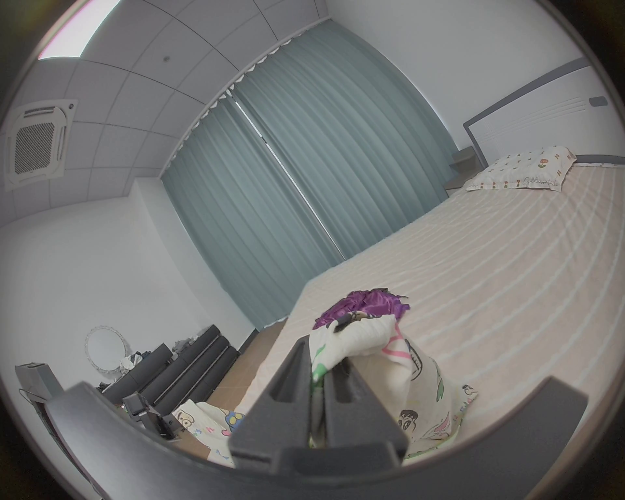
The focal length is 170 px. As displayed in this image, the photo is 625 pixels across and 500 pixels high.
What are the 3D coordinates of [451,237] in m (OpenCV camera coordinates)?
(0.665, -0.064, 0.660)

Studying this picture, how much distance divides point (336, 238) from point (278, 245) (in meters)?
0.64

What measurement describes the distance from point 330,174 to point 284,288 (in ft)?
4.55

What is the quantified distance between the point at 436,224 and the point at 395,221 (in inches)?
25.89

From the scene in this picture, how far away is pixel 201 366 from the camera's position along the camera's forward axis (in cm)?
139.4

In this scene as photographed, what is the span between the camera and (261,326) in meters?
2.29

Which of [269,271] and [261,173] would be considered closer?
[261,173]

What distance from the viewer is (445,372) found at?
0.802ft

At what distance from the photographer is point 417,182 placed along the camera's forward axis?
139.2 cm

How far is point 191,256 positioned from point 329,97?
255.0 cm

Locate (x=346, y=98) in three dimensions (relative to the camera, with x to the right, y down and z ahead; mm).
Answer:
(341, -1495, 1290)

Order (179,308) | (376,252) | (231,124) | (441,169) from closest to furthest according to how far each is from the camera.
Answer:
(376,252) < (441,169) < (231,124) < (179,308)

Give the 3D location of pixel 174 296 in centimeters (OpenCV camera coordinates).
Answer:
(-186.6, 62.1, 185.0)

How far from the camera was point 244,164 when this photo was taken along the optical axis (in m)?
1.69

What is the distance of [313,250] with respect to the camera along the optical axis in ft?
5.86

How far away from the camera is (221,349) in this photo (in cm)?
174.0

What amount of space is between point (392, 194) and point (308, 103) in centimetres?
124.8

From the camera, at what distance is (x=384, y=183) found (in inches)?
57.60

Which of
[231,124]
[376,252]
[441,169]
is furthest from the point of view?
[231,124]

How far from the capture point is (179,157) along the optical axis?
6.092 feet

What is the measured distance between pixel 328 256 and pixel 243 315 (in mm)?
1604

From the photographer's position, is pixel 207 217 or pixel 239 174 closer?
pixel 239 174

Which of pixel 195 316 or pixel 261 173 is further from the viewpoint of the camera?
pixel 195 316
